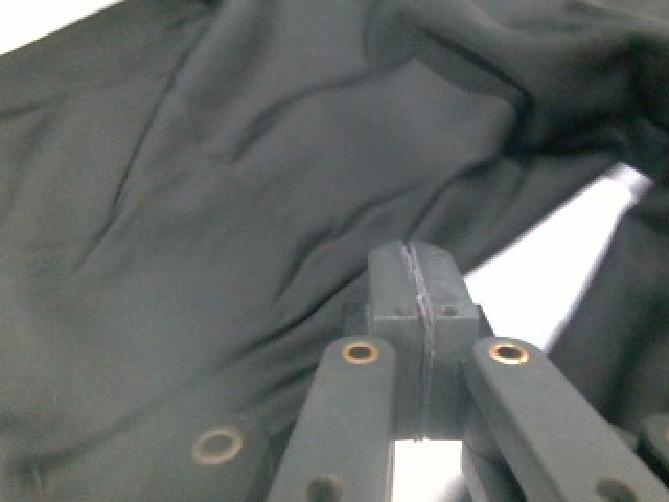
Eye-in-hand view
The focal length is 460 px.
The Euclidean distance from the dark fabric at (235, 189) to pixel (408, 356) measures 9.0cm.
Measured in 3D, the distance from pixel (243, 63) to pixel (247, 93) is 1.4cm.
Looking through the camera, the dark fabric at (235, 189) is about 14.5cm away.
